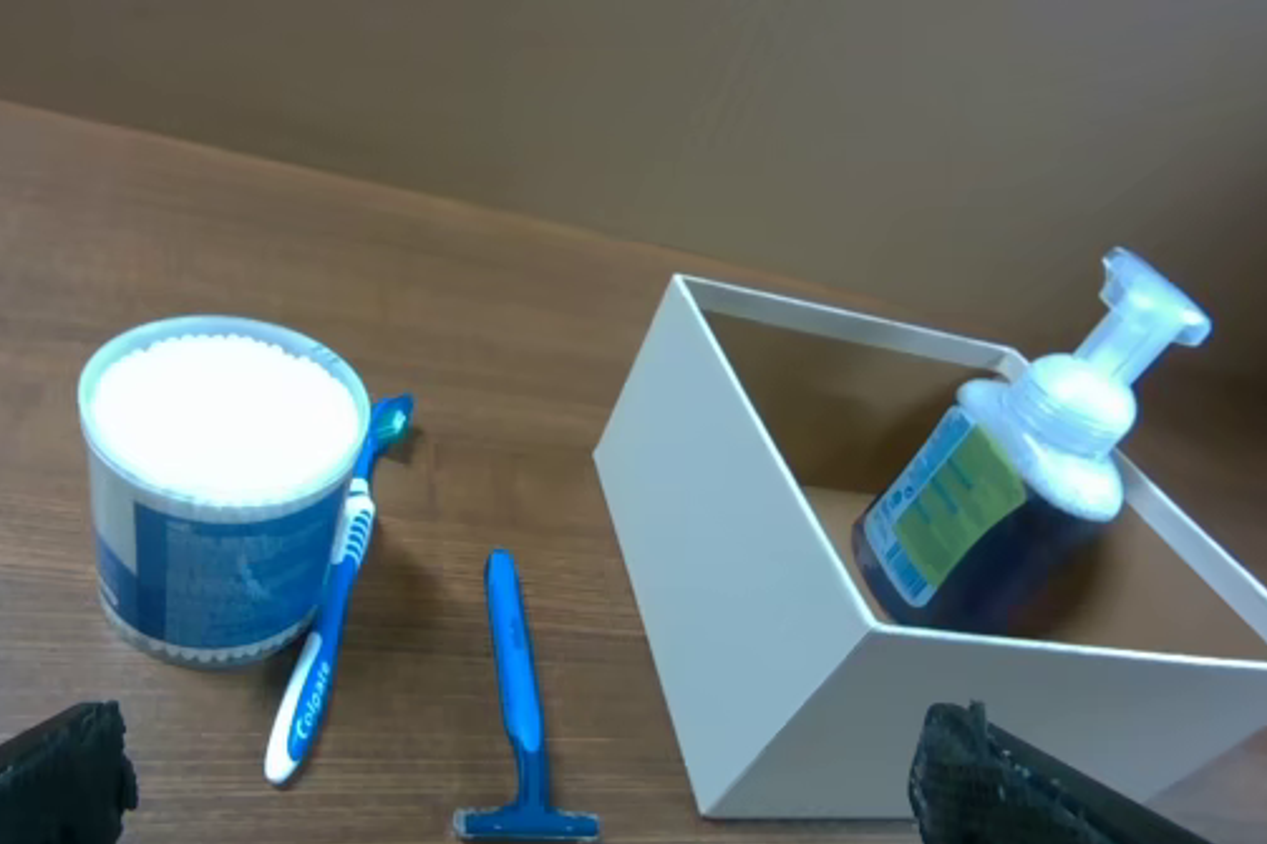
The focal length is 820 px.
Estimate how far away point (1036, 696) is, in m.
0.234
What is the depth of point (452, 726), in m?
0.265
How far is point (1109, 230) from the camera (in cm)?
68.5
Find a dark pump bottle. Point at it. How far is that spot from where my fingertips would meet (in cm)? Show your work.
Where the fingertips would meet: at (518, 744), depth ≈ 9.5 cm
Dark pump bottle: at (1003, 495), depth ≈ 31.7 cm
Forward = object depth − fingertip depth = 31.7 − 9.5 = 22.2 cm
Right of the fingertips ≈ 18.7 cm
Down from the fingertips ≈ -1.8 cm
Straight-line distance = √(forward² + right² + down²) = √(22.2² + 18.7² + (-1.8)²) = 29.1 cm
